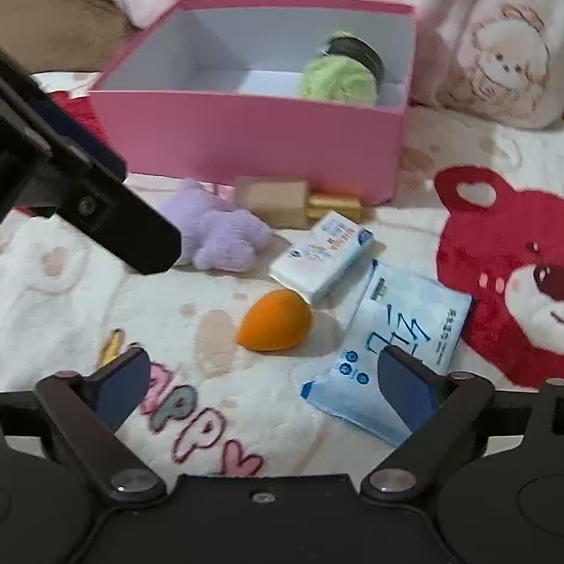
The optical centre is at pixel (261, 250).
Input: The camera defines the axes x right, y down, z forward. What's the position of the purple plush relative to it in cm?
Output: (-3.1, -2.0, 33.5)
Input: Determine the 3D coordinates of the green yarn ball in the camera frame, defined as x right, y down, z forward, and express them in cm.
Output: (7.2, -16.4, 38.3)
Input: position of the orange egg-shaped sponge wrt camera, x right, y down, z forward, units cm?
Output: (1.0, 4.2, 28.1)
